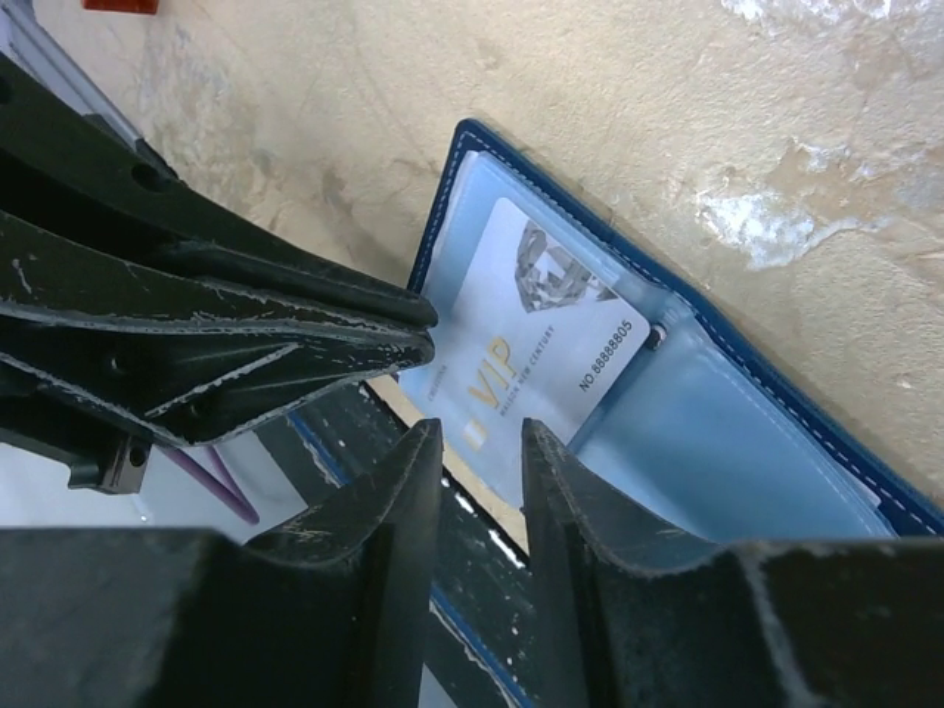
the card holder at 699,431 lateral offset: 0.050 metres to the right
